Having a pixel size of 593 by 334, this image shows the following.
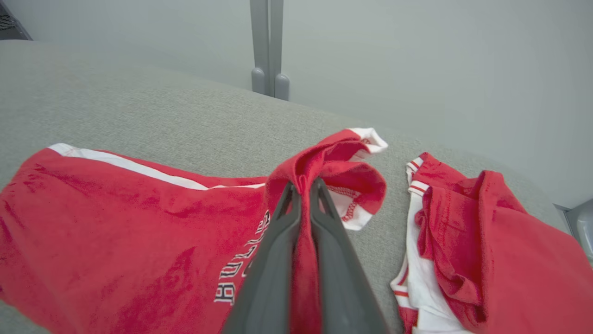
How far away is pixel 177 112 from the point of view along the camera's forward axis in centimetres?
29.8

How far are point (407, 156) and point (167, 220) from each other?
282 mm

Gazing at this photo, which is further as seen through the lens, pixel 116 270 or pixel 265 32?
pixel 265 32

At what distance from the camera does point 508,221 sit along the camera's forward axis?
200 millimetres

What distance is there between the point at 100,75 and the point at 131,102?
0.10m

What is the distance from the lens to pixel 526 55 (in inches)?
16.10

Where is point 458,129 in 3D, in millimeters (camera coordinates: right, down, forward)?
(410, -93, 568)

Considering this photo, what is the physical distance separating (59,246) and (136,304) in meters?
0.07

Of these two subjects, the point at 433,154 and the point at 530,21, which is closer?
the point at 433,154

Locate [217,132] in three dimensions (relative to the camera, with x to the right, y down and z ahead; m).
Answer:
(-0.097, -0.042, 0.283)

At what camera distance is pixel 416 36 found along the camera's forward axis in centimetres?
45.1

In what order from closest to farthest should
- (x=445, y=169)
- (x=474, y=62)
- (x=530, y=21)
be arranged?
1. (x=445, y=169)
2. (x=530, y=21)
3. (x=474, y=62)

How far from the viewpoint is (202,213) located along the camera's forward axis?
197 millimetres

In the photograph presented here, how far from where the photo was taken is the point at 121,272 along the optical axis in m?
0.16

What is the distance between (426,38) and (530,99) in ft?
0.86

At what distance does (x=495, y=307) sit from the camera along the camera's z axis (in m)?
0.15

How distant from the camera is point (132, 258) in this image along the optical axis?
0.17 metres

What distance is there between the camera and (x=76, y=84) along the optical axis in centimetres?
31.9

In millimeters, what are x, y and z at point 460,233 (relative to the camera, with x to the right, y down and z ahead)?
(144, 58, 196)

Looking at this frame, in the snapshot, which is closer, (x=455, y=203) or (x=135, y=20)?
(x=455, y=203)

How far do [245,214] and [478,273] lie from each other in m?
0.19

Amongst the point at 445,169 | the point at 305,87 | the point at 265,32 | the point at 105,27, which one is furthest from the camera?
the point at 105,27

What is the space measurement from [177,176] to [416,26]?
0.50 m
